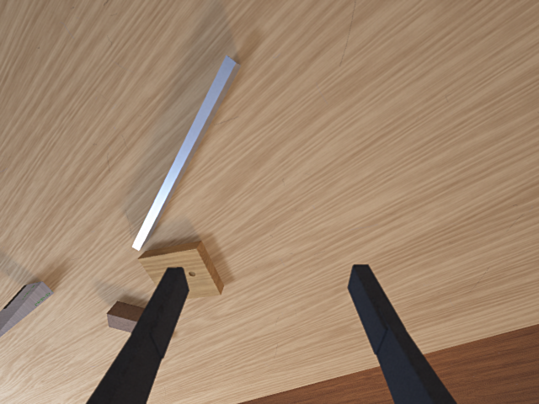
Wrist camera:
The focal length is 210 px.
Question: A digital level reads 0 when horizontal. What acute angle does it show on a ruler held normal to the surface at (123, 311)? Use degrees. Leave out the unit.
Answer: 0

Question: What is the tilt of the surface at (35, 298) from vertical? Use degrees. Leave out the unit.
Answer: 0

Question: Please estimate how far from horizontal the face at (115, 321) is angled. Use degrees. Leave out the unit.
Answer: 0

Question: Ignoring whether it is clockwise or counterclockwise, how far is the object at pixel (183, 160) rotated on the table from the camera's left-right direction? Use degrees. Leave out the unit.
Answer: 55

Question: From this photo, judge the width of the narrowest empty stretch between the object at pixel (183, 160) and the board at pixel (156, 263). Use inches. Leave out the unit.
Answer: 0.7

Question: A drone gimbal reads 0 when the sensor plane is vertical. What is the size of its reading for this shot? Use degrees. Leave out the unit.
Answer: 63

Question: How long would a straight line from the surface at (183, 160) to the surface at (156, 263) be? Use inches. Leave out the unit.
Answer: 7.1

